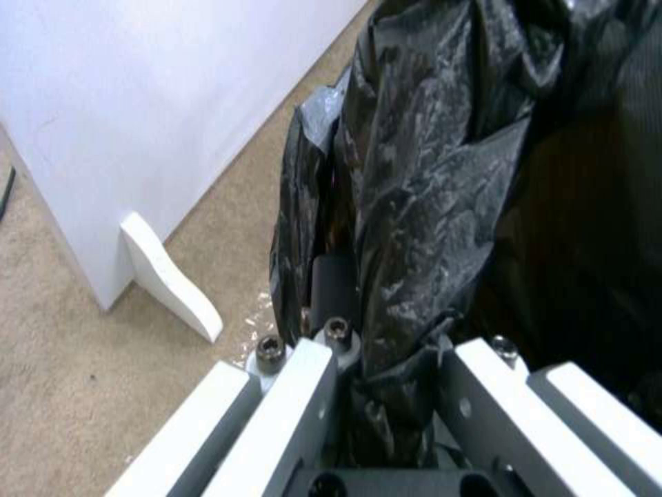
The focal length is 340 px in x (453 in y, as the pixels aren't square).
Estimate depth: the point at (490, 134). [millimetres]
It's about 91 mm away.
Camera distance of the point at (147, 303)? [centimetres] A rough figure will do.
Maybe 50 cm.
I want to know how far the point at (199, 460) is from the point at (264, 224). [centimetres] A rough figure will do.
~53 cm
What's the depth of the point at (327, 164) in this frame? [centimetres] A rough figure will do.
Its depth is about 12 cm.
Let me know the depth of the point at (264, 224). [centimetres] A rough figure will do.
That's 59 cm.
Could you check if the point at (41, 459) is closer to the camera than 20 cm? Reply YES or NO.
NO
